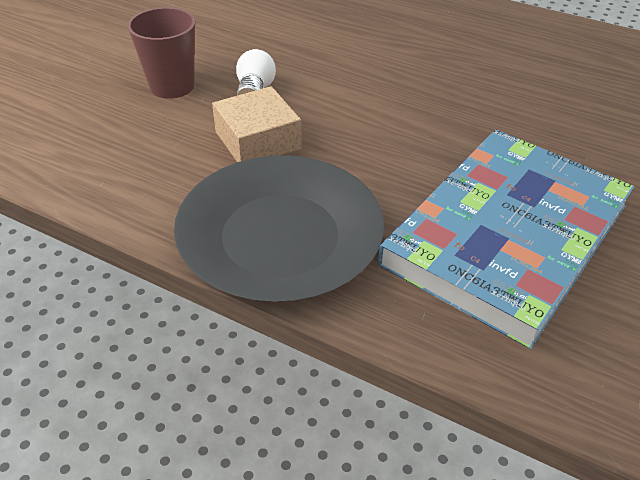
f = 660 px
Tell me which of the bulb at (254, 71) and the point at (492, 477) sits nearer to the lens. -> the bulb at (254, 71)
The book at (507, 234) — depth? (Unit: centimeters) -> 55.0 cm
How far off is the cup at (168, 53) from whoever took this picture? (Unit: centimeters) -> 68.0 cm
quick q: the point at (486, 93) farther from cam than the point at (205, 223)? Reply YES or NO. -> YES
How far is the box at (257, 125) from where the picture was taken? (Unit: centimeters) -> 63.2 cm
Distance from the book at (507, 234) to the point at (3, 306)? (Unit: centimeters) -> 124.7 cm
Is it the point at (3, 306) or the point at (457, 253) that's farther from the camera? -> the point at (3, 306)
In terms of distance from the camera, by what margin does the point at (386, 38) exceed the point at (198, 268)? (Unit: centimeters) -> 29.8 cm
